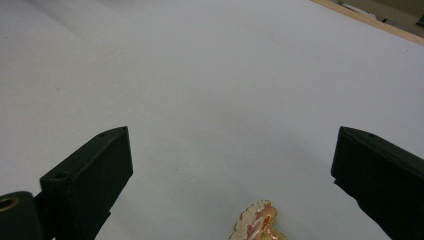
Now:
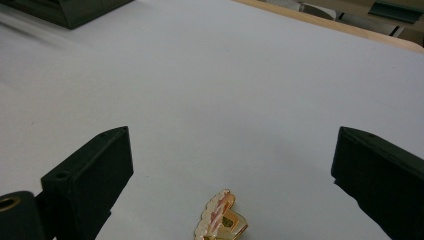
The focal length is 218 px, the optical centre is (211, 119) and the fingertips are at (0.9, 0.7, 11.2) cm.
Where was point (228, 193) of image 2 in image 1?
[268, 205]
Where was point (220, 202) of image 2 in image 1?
[259, 215]
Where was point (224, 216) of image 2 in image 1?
[264, 233]
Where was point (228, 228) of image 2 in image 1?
out of view
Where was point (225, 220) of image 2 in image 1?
[265, 237]
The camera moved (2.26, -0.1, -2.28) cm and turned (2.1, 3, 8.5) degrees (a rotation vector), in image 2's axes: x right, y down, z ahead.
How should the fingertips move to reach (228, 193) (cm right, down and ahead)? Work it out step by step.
In image 1: (268, 205)
Lens distortion: small
With the camera's turn undone = (268, 205) rotated by (-2.1, -3, -8.5) degrees = (269, 204)
Disparity in x = 269 − 228 = 41 px
Pixels from centre = 269 − 211 = 58 px
Depth = (focal length × move right − pixels from centre × move ahead) / disparity = (218 × 2.26 − 58 × (-2.28)) / 41 = (492.68 − (-132.24)) / 41 = 624.92 / 41 = 15.2 cm
Right of the camera = (x − centre x) × depth / focal length = (228 − 211) × 15.2 / 218 = 1.2 cm
Down from the camera = (y − centre y) × depth / focal length = (193 − 119) × 15.2 / 218 = 5.2 cm
From the fingertips = (right, down, depth) − fingertips = (1.2, 5.2, 15.2) − (0.9, 0.7, 11.2) = (0.3, 4.5, 4.0) cm
Would the fingertips close on that exact spot? no
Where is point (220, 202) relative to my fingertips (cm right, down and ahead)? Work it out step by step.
In image 1: (259, 215)
Lens distortion: small
With the camera's turn undone = (259, 215) rotated by (-2.1, -3, -8.5) degrees = (262, 216)
Disparity in x = 262 − 220 = 42 px
Pixels from centre = 262 − 211 = 51 px
Depth = (focal length × move right − pixels from centre × move ahead) / disparity = (218 × 2.26 − 51 × (-2.28)) / 42 = (492.68 − (-116.28)) / 42 = 608.96 / 42 = 14.5 cm
Right of the camera = (x − centre x) × depth / focal length = (220 − 211) × 14.5 / 218 = 0.6 cm
Down from the camera = (y − centre y) × depth / focal length = (202 − 119) × 14.5 / 218 = 5.5 cm
From the fingertips = (right, down, depth) − fingertips = (0.6, 5.5, 14.5) − (0.9, 0.7, 11.2) = (-0.3, 4.8, 3.3) cm
Would the fingertips close on that exact spot? no
